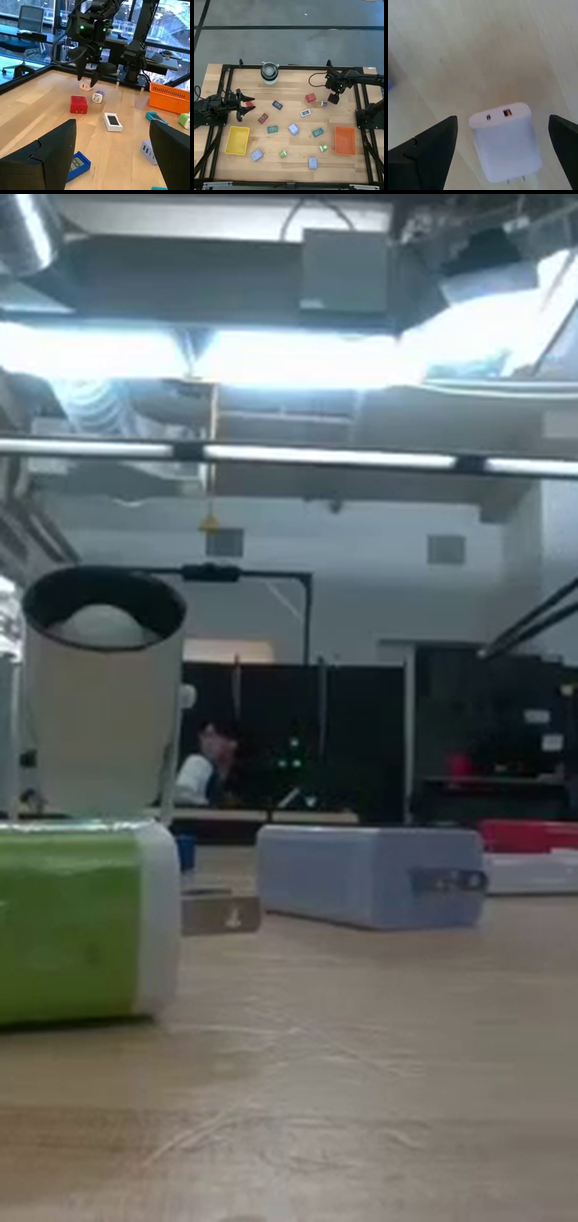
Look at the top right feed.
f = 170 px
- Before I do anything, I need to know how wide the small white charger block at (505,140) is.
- 4.0 cm
